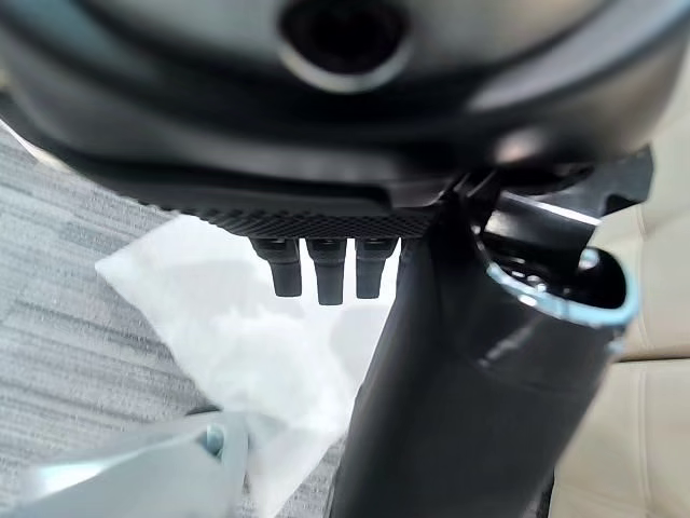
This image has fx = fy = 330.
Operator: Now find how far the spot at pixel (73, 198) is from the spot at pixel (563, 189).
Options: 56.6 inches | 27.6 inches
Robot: 27.6 inches
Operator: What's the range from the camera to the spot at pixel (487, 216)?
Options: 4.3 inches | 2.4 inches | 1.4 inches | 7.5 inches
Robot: 2.4 inches
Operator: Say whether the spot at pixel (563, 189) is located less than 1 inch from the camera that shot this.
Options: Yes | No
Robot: No
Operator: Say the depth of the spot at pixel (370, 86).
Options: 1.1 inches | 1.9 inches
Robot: 1.9 inches
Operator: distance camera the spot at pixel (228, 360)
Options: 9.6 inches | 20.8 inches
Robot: 20.8 inches
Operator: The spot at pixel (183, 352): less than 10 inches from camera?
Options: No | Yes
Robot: No
